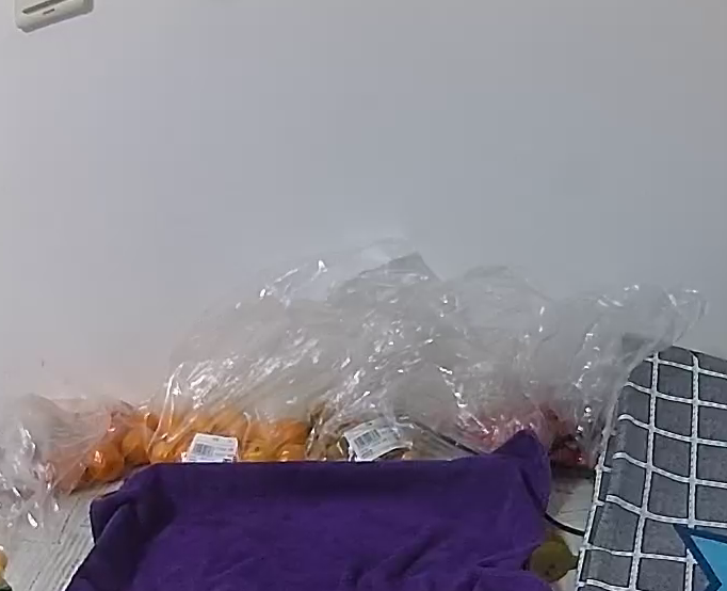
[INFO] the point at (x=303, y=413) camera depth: 634 millimeters
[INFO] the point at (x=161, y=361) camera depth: 719 millimeters
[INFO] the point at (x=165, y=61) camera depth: 633 millimeters
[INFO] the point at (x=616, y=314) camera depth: 544 millimeters
